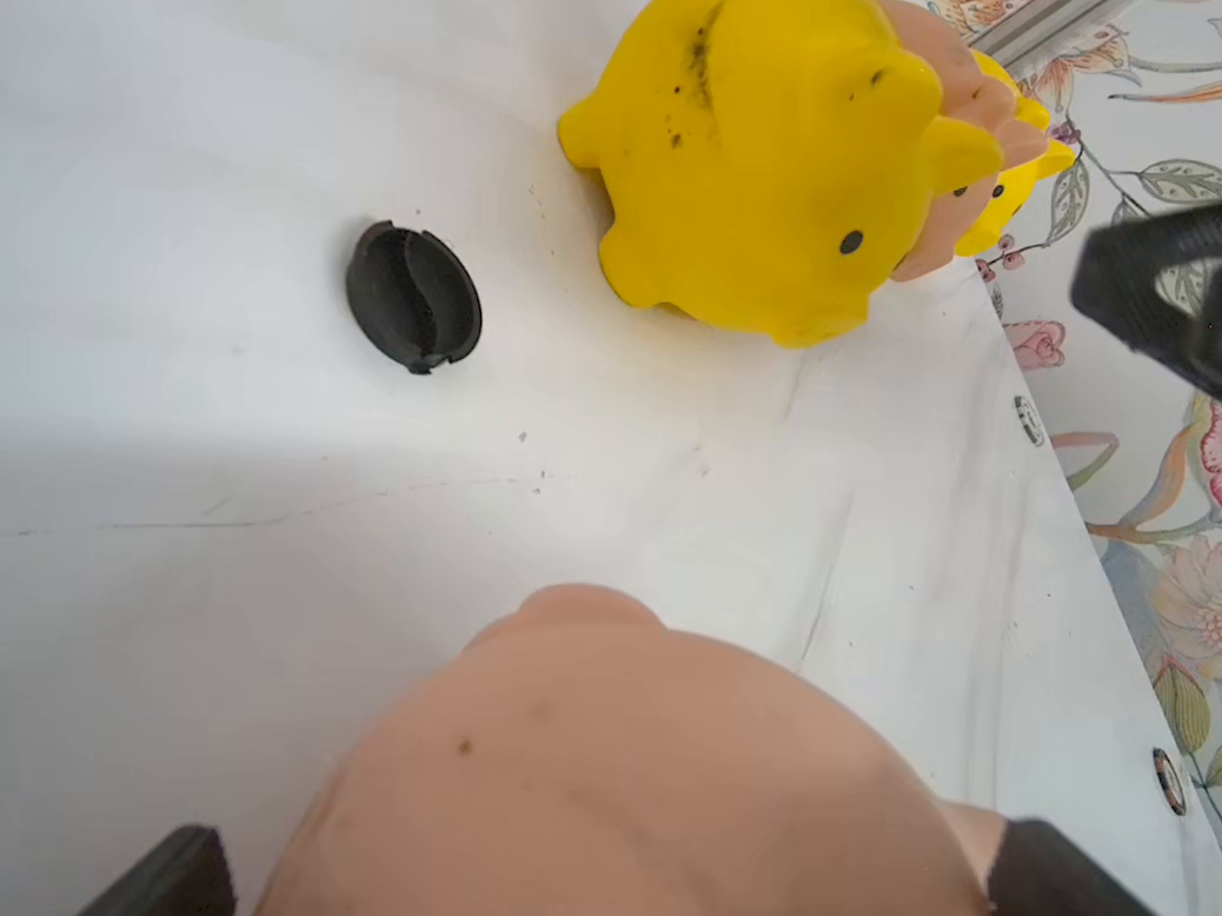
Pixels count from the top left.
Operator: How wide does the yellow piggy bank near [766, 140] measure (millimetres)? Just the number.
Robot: 105
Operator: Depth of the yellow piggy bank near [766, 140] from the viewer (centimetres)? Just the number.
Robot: 21.0
